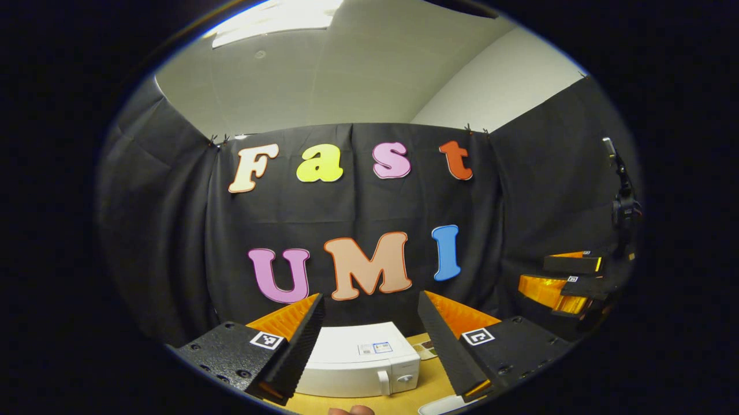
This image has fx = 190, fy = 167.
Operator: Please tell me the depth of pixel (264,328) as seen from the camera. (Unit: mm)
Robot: 75 millimetres.
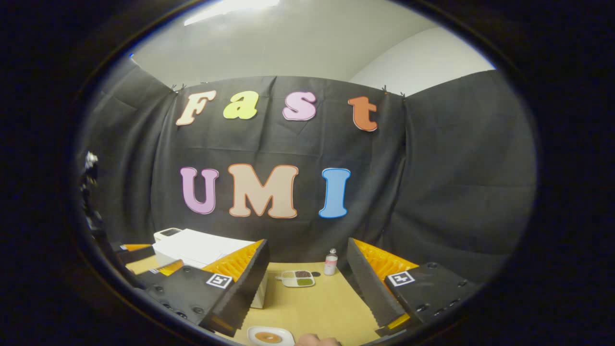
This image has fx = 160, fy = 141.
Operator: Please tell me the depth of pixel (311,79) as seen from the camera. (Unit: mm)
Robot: 806 millimetres.
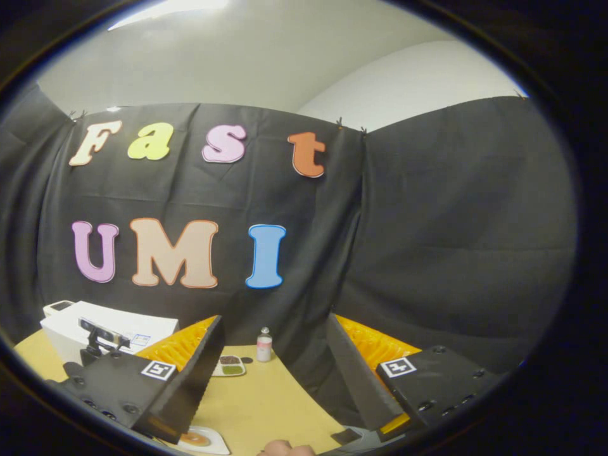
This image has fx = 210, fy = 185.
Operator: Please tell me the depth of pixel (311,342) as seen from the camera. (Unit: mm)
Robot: 920 millimetres.
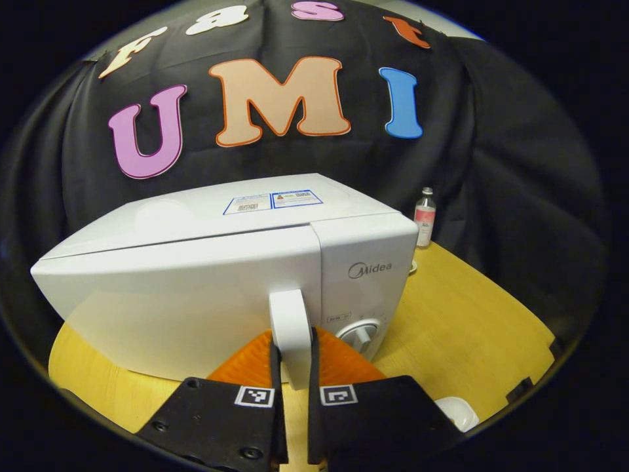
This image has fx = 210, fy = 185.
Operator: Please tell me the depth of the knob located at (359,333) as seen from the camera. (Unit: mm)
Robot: 154 millimetres.
